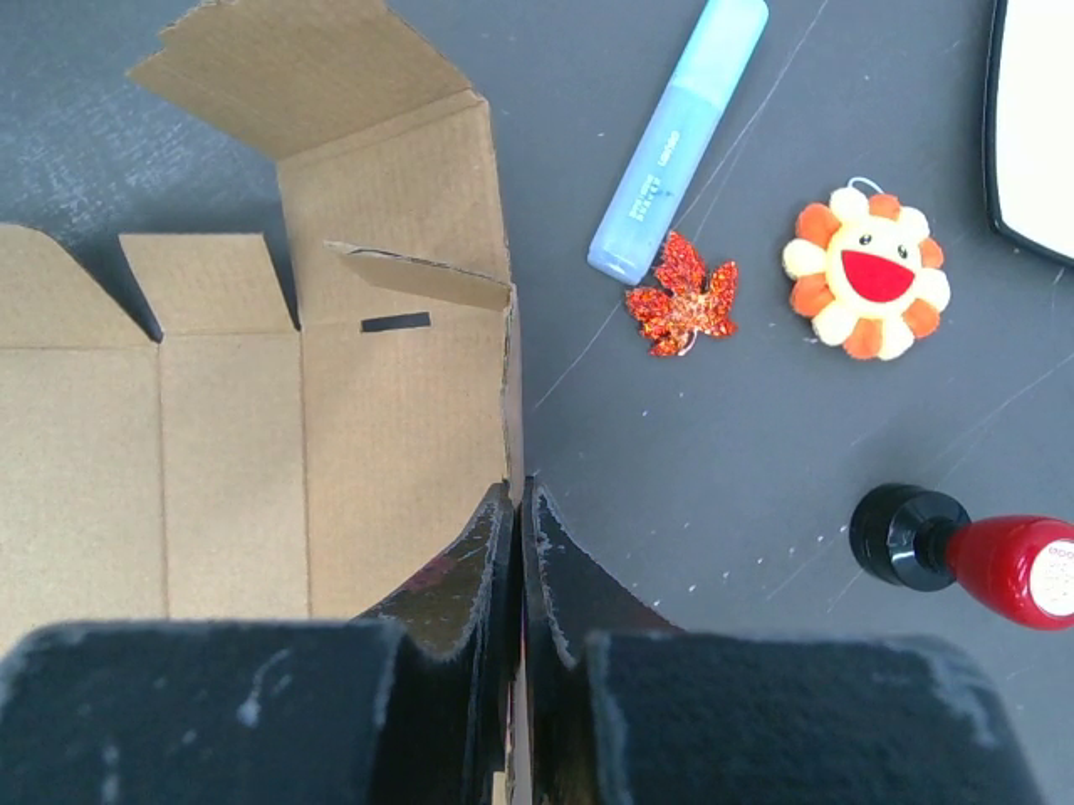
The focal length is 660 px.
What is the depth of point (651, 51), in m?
0.254
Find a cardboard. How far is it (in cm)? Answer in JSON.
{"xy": [247, 465], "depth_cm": 22.2}
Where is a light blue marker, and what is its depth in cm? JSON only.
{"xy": [695, 99], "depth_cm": 24.0}
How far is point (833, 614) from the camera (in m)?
0.269
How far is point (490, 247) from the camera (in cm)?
17.0
